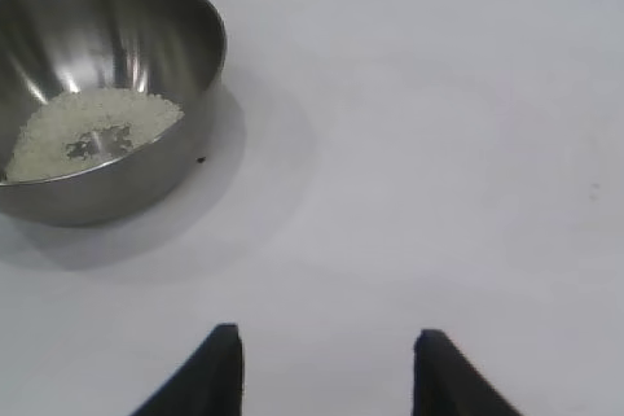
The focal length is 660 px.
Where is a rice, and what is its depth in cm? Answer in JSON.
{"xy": [84, 130], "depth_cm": 38.2}
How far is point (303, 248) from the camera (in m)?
0.336
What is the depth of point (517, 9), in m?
0.459
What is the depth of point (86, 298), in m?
0.322
